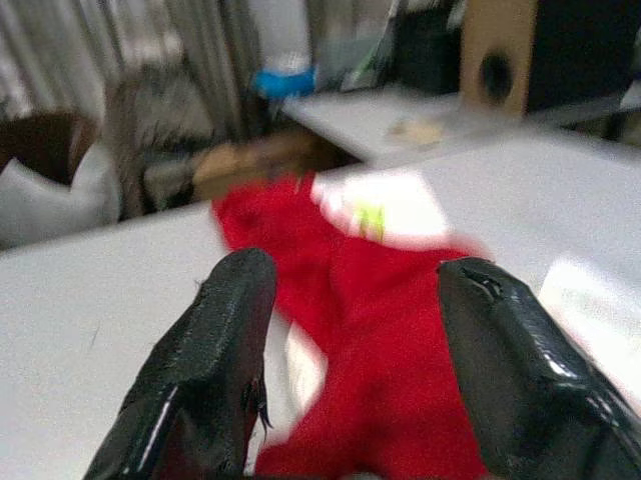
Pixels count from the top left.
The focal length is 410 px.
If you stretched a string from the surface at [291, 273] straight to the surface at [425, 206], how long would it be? 0.224 meters
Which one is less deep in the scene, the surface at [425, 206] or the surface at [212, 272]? the surface at [212, 272]
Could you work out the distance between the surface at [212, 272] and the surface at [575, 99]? 0.964 meters
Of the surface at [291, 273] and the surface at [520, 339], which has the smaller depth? the surface at [520, 339]
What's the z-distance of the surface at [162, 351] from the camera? 0.065 meters
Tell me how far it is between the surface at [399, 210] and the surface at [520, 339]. 0.469 meters
